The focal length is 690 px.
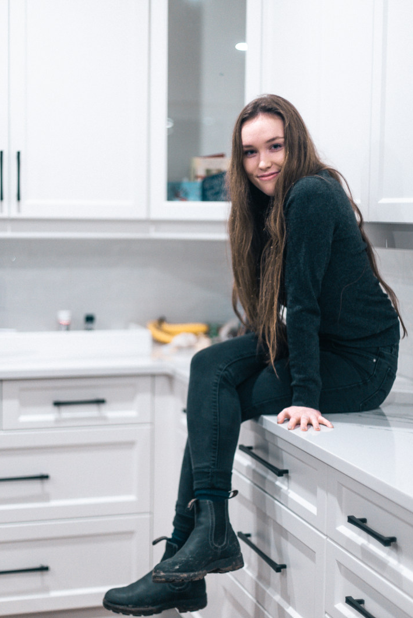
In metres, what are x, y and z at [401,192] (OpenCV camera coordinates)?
(0.41, -0.25, 1.46)

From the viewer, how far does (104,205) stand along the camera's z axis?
218cm

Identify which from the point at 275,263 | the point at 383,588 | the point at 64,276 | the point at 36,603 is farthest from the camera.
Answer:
the point at 64,276

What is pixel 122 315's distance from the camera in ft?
8.42

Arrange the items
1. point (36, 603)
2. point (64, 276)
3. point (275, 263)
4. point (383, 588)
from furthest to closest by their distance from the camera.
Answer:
point (64, 276) > point (36, 603) > point (275, 263) > point (383, 588)

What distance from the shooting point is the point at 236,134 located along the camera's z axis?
1.60 meters

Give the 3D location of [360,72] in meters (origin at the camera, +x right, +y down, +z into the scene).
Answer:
(0.36, -0.55, 1.58)

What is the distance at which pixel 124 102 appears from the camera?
2.17 metres

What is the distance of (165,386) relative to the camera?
210 cm

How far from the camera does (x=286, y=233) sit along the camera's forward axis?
1.47 m

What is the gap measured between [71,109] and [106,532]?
1300 millimetres

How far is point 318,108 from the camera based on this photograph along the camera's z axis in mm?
1759

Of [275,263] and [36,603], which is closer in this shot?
[275,263]

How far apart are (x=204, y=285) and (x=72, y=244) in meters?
0.52

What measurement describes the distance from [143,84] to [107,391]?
0.97 m

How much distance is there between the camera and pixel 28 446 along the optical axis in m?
2.01

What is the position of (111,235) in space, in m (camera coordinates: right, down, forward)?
(-0.30, -0.24, 2.21)

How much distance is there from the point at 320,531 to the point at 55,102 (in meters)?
1.51

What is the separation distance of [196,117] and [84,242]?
0.62 m

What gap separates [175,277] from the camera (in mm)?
2605

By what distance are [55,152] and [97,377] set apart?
2.33 ft

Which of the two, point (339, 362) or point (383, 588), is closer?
point (383, 588)
